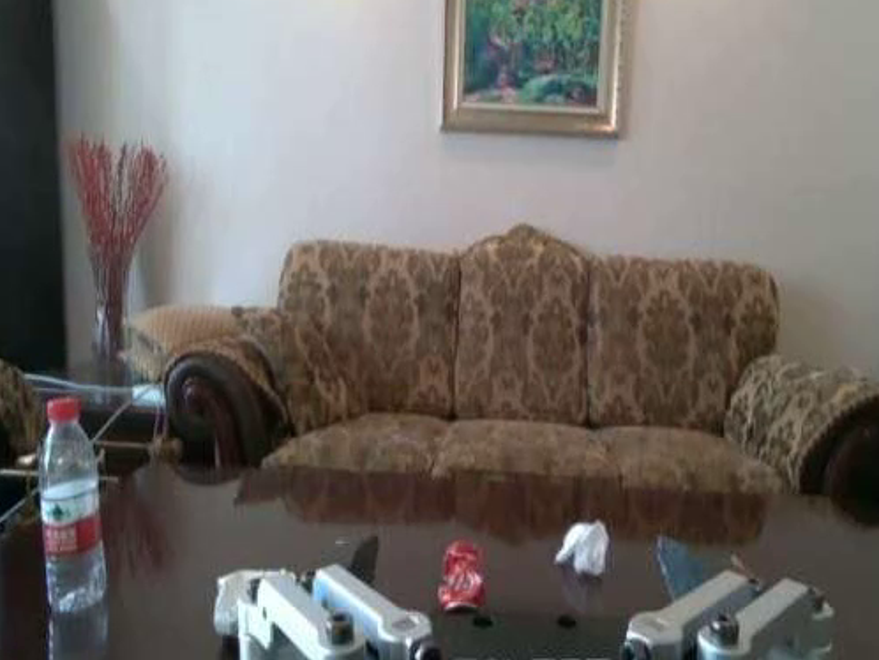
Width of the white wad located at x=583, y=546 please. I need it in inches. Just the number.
2.7
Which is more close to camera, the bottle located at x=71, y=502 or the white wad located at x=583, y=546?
bottle
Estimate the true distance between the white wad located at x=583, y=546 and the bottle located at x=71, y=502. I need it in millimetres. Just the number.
723
